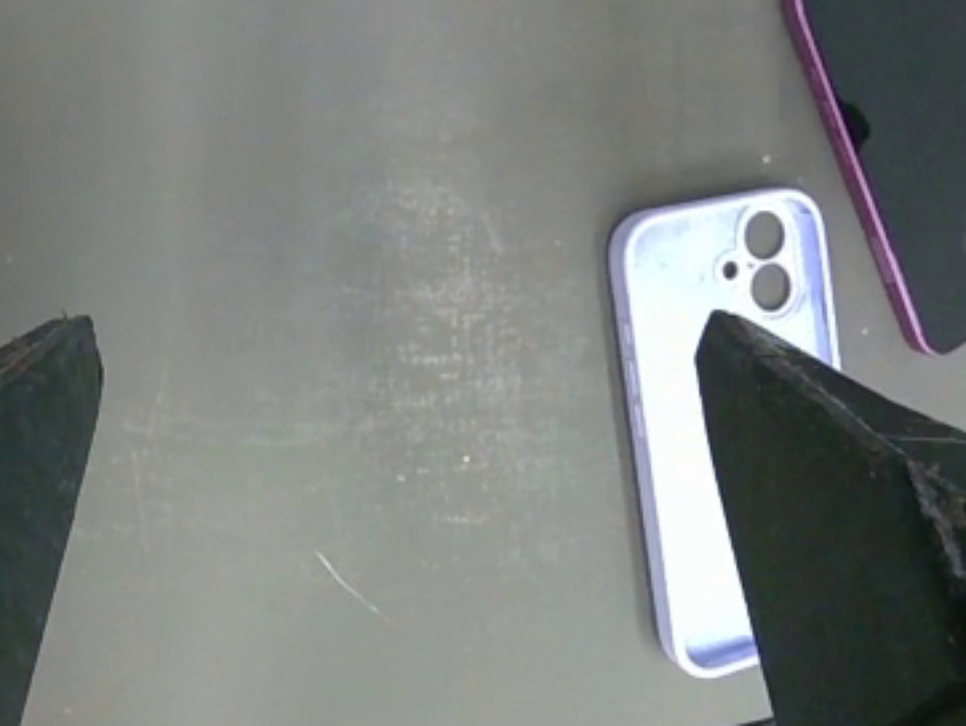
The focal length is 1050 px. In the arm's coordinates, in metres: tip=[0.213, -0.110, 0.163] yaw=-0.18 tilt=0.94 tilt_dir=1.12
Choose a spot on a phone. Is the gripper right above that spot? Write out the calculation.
Phone: pixel (887, 28)
Going straight down, the gripper lands at: (219, 290)
Gap right in the picture ≈ 0.224 m
Gap up in the picture ≈ 0.083 m
Picture right, in the arm's axes = (cos(yaw), sin(yaw)) = (cos(-0.18), sin(-0.18)) = (0.984, -0.179)
Picture up, in the arm's axes = (-sin(yaw), cos(yaw)) = (0.179, 0.984)
Move = gap right × picture right + gap up × picture up = 0.224 × (0.984, -0.179) + 0.083 × (0.179, 0.984) = (0.235, 0.042) m
Target = tip + move = (0.213, -0.110) + (0.235, 0.042) = (0.448, -0.068) m
Length of the move = √(0.235² + 0.042²) = 0.239 m
Lined up (within 0.02 m)? 0.239 ≥ 0.02, so no
